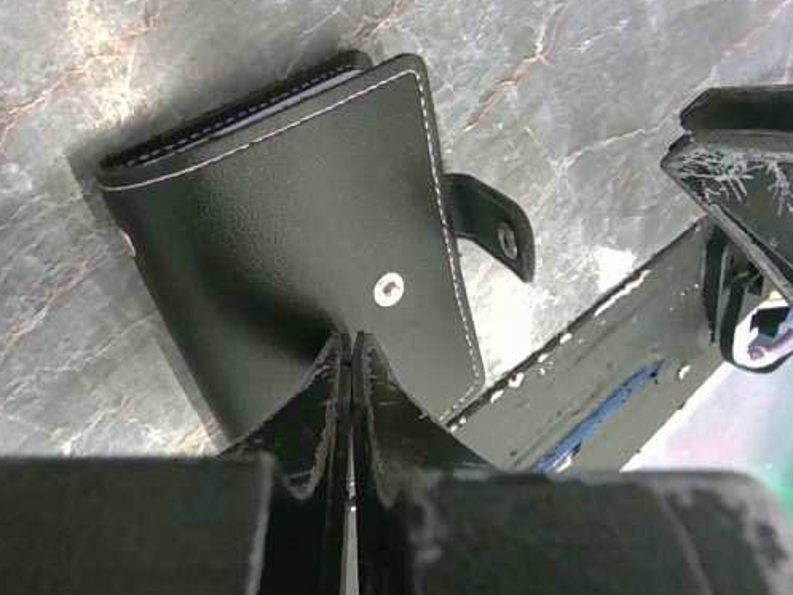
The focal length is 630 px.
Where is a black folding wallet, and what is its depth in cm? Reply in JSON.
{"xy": [295, 217], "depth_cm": 13.9}
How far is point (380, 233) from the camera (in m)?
0.153
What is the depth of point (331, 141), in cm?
13.8
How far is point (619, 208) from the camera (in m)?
0.261
